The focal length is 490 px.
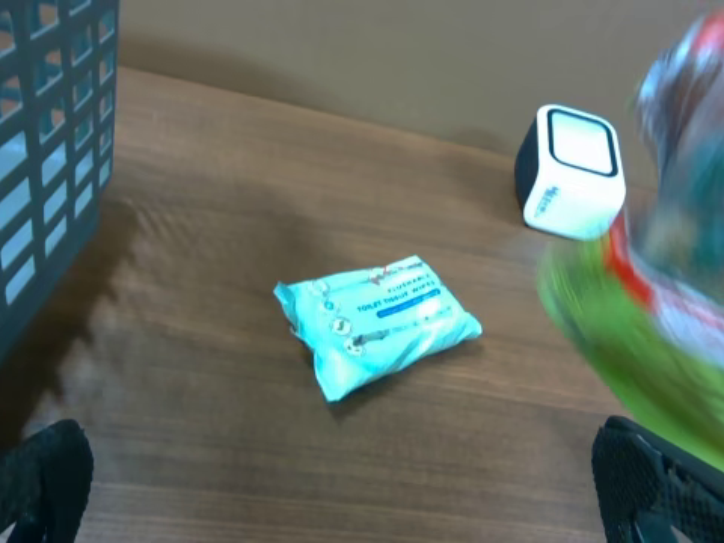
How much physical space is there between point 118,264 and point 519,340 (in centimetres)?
28.7

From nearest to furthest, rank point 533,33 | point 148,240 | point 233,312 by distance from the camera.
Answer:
1. point 233,312
2. point 148,240
3. point 533,33

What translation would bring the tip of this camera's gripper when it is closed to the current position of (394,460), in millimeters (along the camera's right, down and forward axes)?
(21, 68, 169)

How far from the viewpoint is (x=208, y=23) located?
1.740 ft

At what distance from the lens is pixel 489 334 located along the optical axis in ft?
1.180

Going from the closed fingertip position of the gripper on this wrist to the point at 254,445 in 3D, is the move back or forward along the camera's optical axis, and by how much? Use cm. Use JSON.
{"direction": "forward", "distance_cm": 15.4}

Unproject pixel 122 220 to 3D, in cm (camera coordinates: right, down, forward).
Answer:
(-17.6, -3.7, 35.3)

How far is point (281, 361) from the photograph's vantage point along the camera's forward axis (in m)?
0.294

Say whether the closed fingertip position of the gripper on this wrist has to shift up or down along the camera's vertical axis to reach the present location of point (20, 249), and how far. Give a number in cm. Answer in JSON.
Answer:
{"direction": "up", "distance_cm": 4.4}

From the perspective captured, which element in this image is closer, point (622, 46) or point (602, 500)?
point (602, 500)

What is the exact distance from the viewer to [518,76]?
1.842 ft

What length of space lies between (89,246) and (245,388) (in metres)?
0.155

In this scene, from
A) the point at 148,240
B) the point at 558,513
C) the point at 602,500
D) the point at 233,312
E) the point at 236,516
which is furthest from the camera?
the point at 148,240

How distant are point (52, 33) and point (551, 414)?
0.336 meters

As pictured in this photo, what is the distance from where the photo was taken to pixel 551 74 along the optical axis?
560 mm

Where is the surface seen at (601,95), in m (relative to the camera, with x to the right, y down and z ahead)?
(0.276, -0.203, 0.573)

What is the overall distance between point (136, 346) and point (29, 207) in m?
0.096

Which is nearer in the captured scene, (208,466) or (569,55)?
(208,466)

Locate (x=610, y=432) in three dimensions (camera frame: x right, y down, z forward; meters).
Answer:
(0.046, 0.030, 0.091)

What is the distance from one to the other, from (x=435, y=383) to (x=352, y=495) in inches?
3.72

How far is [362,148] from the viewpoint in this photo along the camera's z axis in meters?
0.539

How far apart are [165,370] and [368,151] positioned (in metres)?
0.347

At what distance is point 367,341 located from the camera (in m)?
0.289

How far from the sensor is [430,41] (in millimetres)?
539

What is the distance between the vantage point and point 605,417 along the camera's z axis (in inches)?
12.85

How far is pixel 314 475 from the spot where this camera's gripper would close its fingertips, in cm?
16.7

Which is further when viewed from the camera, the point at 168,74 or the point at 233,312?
the point at 168,74
